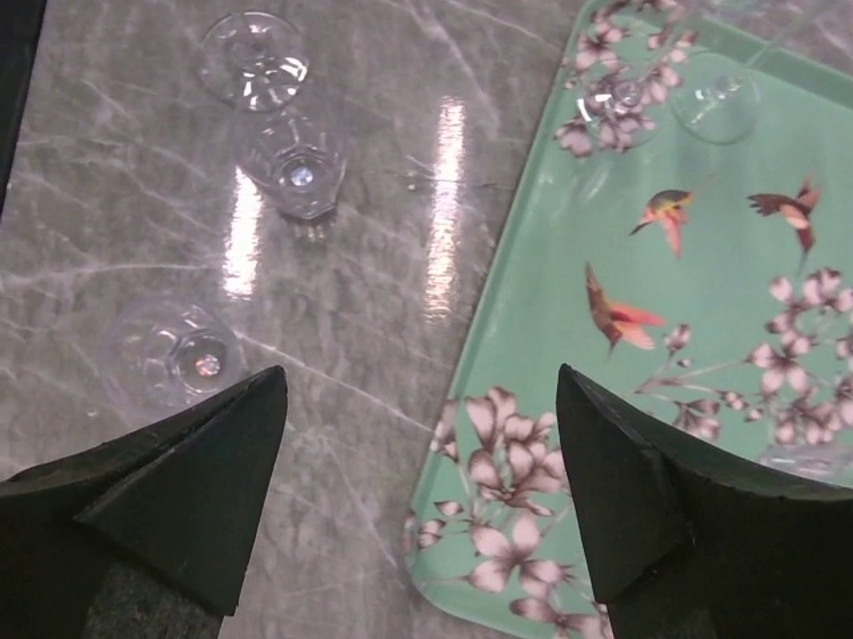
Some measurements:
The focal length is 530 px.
end effector tip to the mint-green blossom-printed tray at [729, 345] distance: 30.1 cm
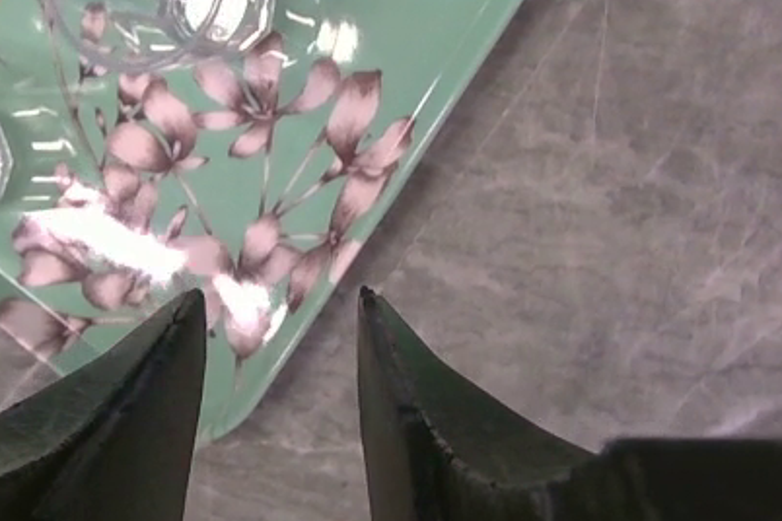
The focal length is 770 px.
end effector tip to the mint-green blossom-printed tray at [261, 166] distance: 16.3 cm
